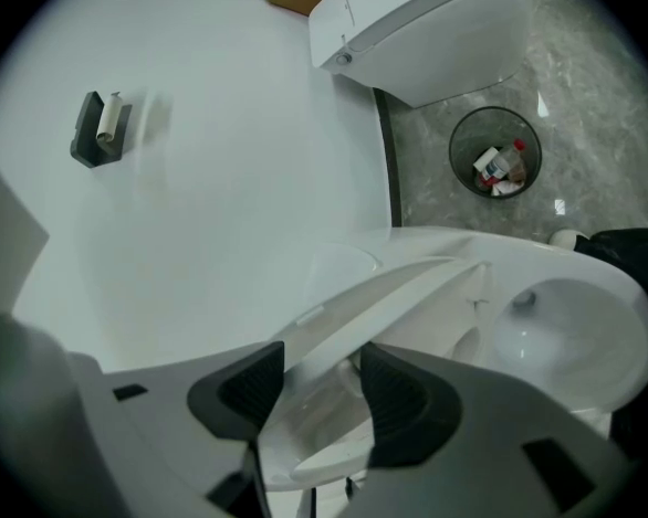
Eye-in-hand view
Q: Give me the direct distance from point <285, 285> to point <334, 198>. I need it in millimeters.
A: 340 millimeters
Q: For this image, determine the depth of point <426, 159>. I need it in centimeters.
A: 61.1 centimeters
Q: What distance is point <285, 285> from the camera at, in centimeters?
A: 50.1 centimeters
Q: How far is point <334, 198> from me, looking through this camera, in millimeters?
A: 567 millimeters
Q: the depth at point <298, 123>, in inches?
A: 18.0 inches
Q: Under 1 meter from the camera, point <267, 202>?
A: Yes
